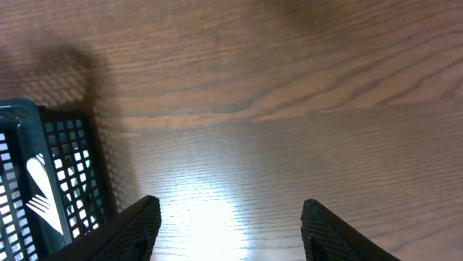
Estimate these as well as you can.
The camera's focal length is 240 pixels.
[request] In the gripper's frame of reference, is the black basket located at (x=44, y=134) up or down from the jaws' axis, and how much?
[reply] 2.2cm down.
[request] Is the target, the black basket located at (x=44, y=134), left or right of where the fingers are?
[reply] Left.
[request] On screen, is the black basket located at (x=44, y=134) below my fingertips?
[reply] No.
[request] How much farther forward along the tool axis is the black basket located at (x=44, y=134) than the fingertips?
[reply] 12.0cm.
